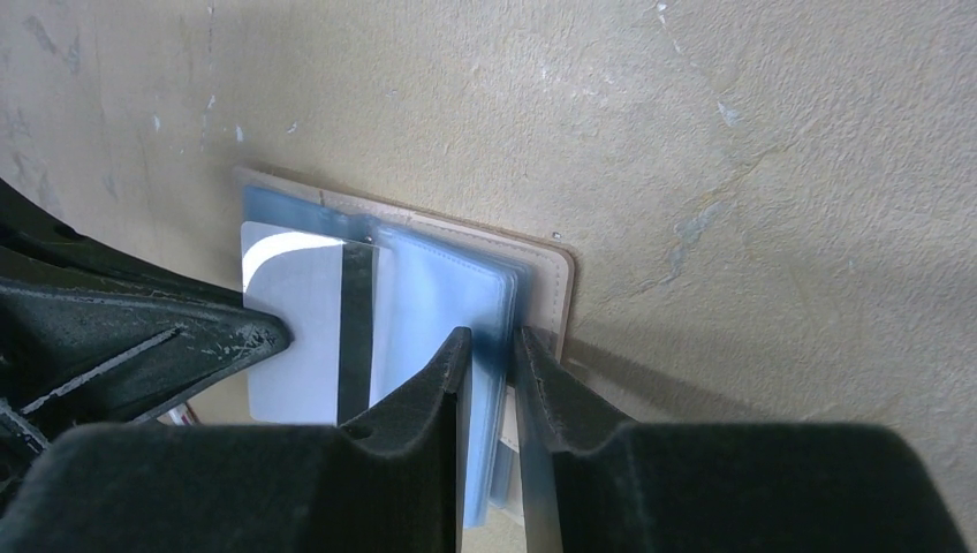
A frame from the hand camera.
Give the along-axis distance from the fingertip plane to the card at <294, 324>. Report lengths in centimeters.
2.2cm
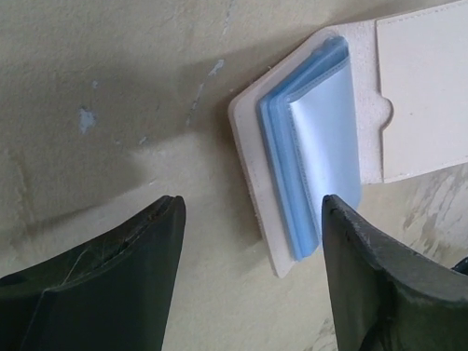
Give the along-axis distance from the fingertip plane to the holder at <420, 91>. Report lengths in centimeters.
7.9cm
